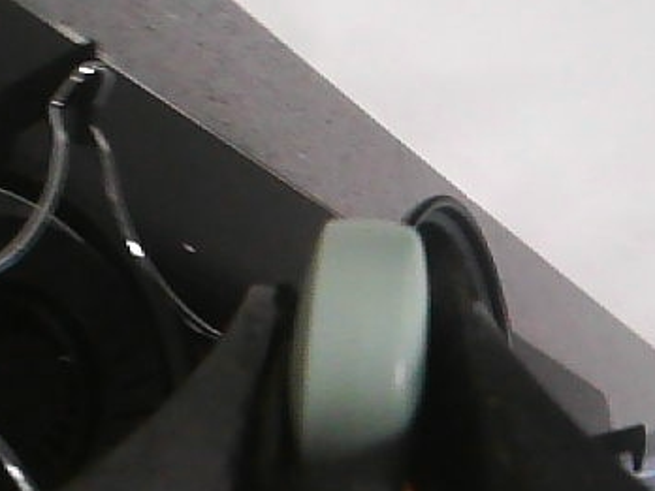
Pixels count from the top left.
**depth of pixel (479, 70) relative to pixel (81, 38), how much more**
6.5 inches

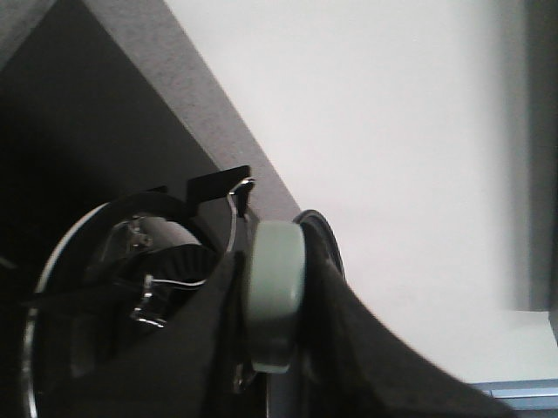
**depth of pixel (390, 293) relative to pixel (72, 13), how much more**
20.1 inches

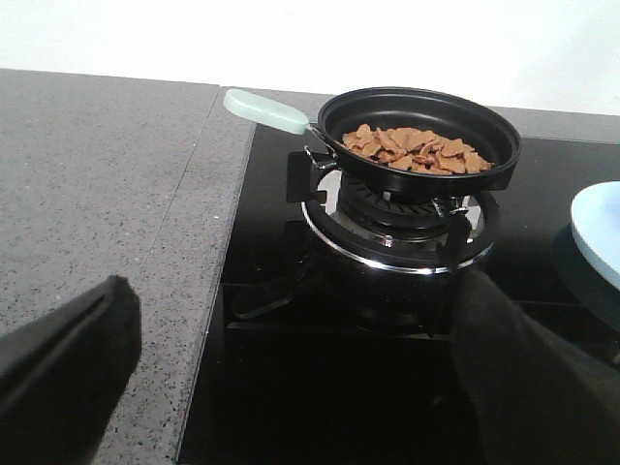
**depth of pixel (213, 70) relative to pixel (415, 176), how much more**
12.6 inches

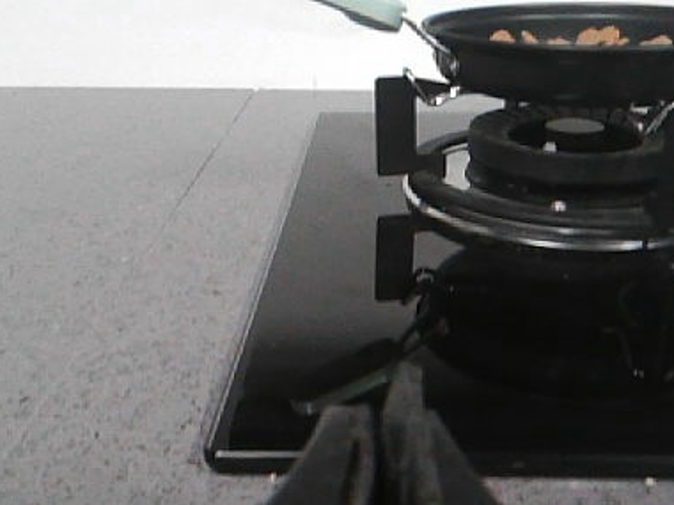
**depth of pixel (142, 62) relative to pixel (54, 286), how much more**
13.8 inches

